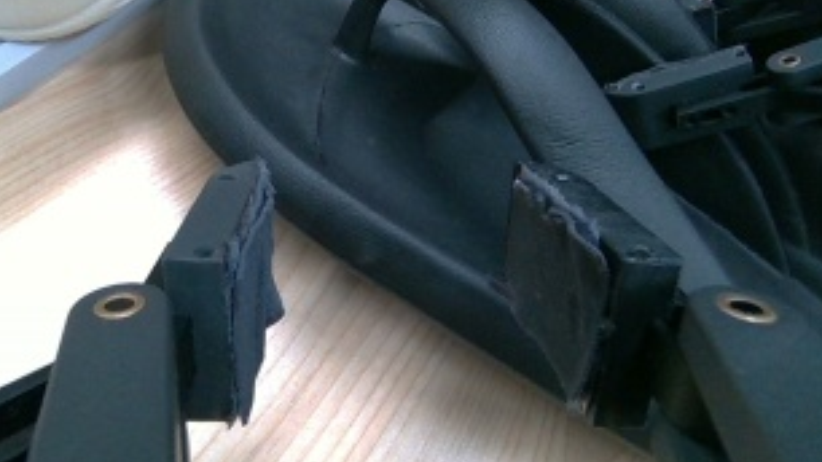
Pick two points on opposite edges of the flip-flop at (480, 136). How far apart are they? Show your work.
Actual size: about 8.0 cm
Edges: (341, 256), (574, 57)
Size in pixels = sqrt((574 - 341)^2 + (256 - 57)^2) = 306 px
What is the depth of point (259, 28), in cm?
19.3
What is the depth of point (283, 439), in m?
0.15
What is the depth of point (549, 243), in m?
0.09
